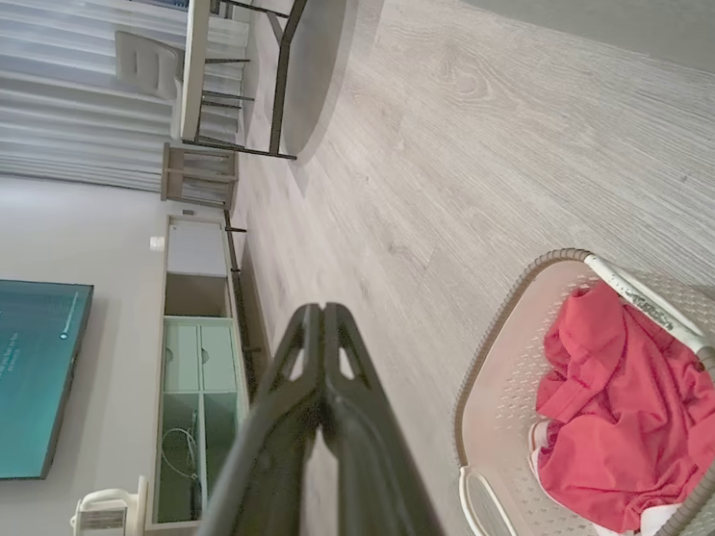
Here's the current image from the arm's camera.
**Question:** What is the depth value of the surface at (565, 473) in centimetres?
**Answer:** Approx. 51 cm.

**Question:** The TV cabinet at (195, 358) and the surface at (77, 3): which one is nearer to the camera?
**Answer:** The TV cabinet at (195, 358).

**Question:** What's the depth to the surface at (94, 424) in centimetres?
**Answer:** Approx. 220 cm.

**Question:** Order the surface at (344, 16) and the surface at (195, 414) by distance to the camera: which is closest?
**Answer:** The surface at (344, 16).

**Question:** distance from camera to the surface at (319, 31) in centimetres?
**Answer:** Approx. 167 cm.

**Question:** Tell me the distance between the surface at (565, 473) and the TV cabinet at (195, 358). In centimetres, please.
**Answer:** Approx. 170 cm.

